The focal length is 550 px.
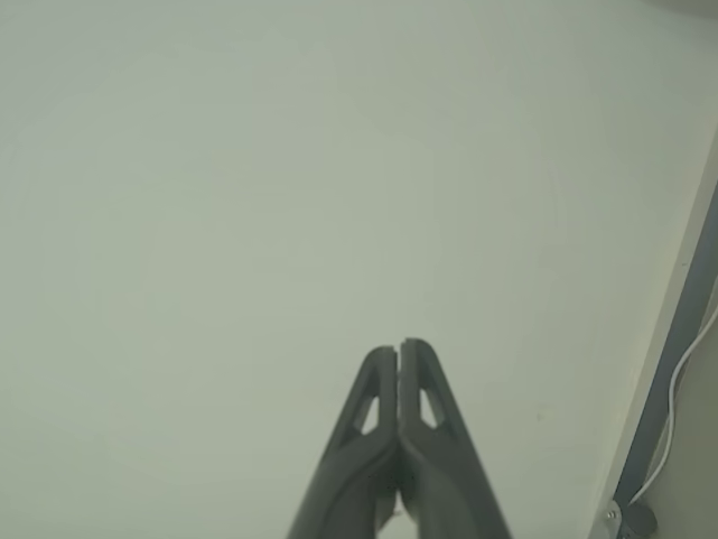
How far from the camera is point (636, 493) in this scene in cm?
90.5

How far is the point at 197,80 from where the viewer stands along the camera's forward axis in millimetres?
606

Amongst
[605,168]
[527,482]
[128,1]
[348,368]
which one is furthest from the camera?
[527,482]

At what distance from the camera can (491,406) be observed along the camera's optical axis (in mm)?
829

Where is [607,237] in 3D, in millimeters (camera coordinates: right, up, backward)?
(329, 44, -716)

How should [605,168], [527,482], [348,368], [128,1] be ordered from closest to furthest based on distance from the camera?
[128,1] → [605,168] → [348,368] → [527,482]

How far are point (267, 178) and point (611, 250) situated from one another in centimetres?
45.8

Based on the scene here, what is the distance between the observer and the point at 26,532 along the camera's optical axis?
873 millimetres

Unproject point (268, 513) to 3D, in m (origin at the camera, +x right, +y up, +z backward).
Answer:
(-0.152, -0.404, -0.892)

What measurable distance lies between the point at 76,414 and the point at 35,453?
0.102 meters

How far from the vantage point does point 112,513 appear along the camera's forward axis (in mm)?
867

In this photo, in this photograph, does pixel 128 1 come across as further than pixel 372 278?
No

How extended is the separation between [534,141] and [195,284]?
1.485 ft

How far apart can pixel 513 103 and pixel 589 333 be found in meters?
0.356

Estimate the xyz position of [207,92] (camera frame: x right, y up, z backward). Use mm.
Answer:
(-162, 189, -611)

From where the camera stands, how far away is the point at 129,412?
31.05 inches

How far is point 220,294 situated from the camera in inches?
28.24

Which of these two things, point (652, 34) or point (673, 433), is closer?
point (652, 34)

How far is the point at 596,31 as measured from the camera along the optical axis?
60.6 cm

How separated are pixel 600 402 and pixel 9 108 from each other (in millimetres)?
875

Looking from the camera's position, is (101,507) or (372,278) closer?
(372,278)

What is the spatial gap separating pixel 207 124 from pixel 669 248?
0.612 m

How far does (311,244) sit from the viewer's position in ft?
2.277
